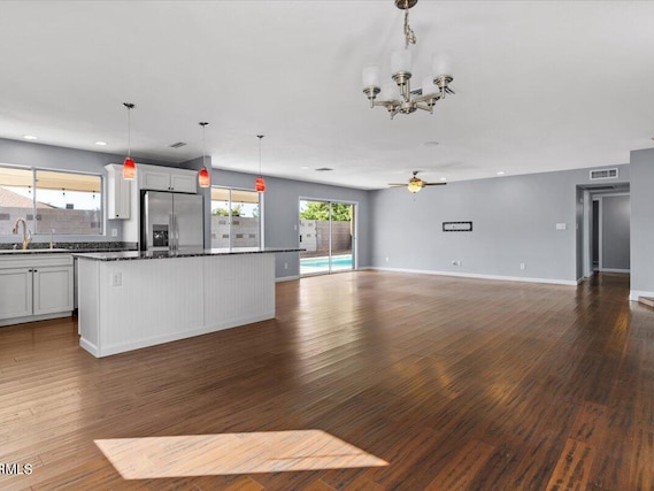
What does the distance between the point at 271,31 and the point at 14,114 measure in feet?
12.1

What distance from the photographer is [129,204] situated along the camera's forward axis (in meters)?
6.15

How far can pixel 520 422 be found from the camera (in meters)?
2.30

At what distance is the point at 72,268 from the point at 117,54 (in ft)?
11.9

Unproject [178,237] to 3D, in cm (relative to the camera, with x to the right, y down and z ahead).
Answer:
(-258, -14, 630)

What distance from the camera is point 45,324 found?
4778mm

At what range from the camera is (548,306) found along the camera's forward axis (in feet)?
19.6

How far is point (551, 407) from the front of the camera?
8.21ft

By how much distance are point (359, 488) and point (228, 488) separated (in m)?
0.61

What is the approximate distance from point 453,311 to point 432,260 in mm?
5346

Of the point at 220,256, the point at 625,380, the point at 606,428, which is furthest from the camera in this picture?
the point at 220,256

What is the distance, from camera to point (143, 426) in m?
2.22

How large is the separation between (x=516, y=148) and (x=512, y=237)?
3.67 m

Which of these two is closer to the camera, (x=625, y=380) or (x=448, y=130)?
(x=625, y=380)

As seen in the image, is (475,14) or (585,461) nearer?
(585,461)

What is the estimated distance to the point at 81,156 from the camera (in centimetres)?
597

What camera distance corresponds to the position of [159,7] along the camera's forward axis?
7.51 ft

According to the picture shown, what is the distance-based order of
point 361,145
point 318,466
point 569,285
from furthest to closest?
point 569,285, point 361,145, point 318,466

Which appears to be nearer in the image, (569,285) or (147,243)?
(147,243)

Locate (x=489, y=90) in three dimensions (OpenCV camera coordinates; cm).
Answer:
(161, -154, 369)

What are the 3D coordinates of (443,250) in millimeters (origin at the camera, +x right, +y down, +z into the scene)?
(3313, 130, 10579)

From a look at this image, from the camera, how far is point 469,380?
2.97 meters

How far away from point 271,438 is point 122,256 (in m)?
2.41
